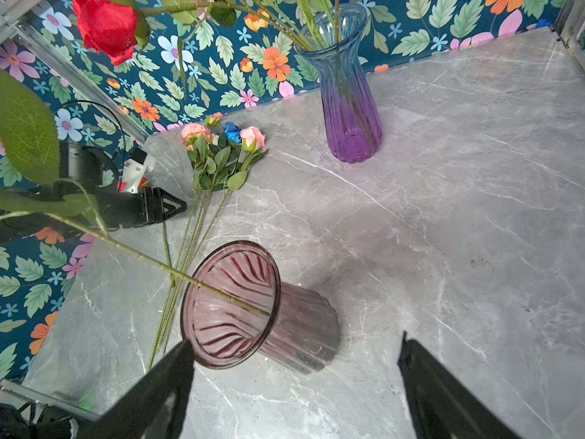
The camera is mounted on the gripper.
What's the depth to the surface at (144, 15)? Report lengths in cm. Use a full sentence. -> From where the picture was taken, the surface at (144, 15) is about 23.1 centimeters away.
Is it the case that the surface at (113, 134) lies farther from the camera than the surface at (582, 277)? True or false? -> True
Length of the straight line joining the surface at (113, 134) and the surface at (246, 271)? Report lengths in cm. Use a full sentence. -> The surface at (113, 134) and the surface at (246, 271) sit about 90.3 centimeters from each other.
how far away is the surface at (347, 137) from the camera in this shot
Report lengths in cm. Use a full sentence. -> Measured from the camera, the surface at (347, 137) is 43.2 centimeters away.
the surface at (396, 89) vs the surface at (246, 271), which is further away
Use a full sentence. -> Of the surface at (396, 89) and the surface at (246, 271), the one farther from the camera is the surface at (396, 89).
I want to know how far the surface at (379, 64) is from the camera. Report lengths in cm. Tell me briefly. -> The surface at (379, 64) sits 58.8 centimeters from the camera.
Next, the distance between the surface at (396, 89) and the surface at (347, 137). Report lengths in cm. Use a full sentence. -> Going straight from the surface at (396, 89) to the surface at (347, 137) covers 20.5 centimeters.
